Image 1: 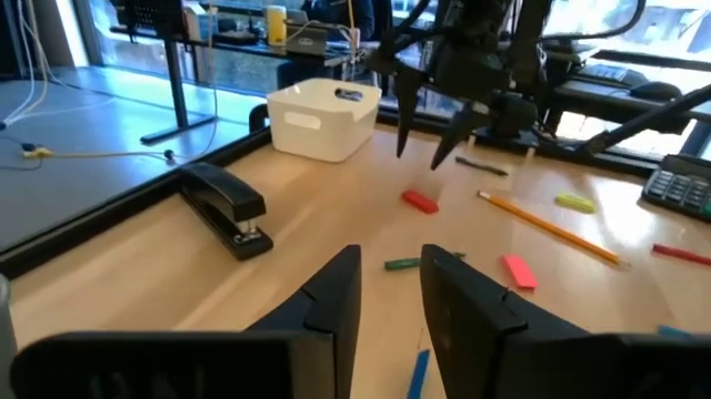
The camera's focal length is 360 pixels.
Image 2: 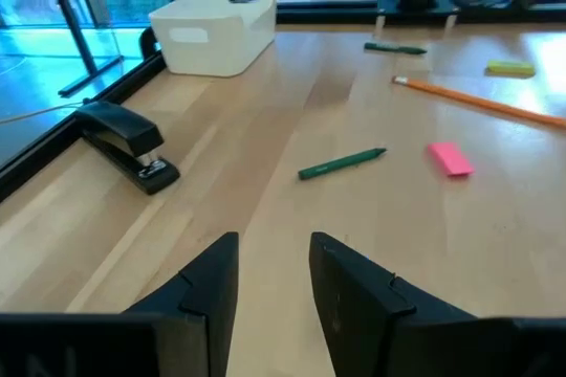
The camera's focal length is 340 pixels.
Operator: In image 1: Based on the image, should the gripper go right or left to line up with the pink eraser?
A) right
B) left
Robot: A)
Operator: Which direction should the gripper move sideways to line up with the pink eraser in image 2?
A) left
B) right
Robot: B)
